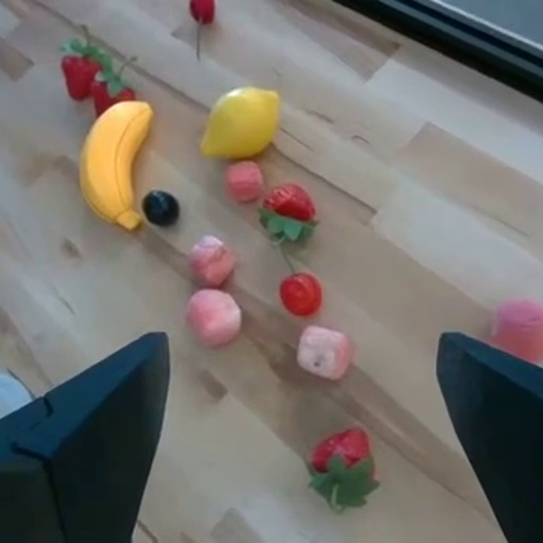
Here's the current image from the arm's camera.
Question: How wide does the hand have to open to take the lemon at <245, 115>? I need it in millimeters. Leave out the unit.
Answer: 44

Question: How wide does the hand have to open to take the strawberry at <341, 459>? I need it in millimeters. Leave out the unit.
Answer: 31

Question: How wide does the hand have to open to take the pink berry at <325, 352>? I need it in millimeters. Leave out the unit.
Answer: 29

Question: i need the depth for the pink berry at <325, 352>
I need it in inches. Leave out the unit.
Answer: 10.4

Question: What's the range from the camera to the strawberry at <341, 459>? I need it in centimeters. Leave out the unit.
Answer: 23.9

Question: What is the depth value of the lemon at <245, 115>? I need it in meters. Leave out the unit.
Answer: 0.315

